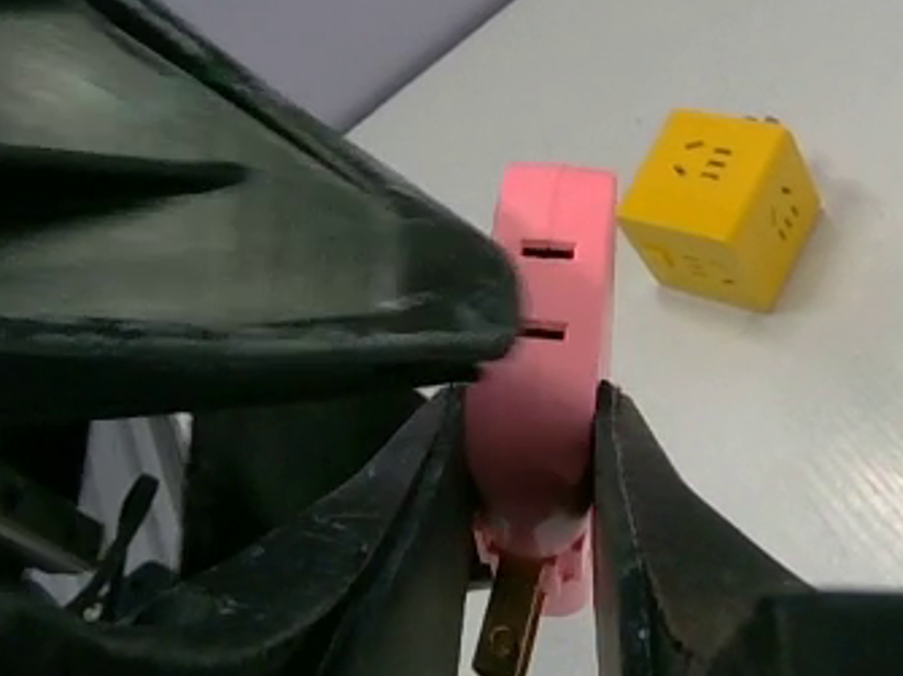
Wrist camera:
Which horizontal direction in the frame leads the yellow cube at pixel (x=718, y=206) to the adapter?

Left.

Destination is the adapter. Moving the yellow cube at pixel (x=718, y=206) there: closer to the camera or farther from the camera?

Closer.

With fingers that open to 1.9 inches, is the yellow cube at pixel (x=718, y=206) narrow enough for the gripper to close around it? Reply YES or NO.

NO.

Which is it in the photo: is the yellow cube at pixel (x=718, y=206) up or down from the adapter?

Up.

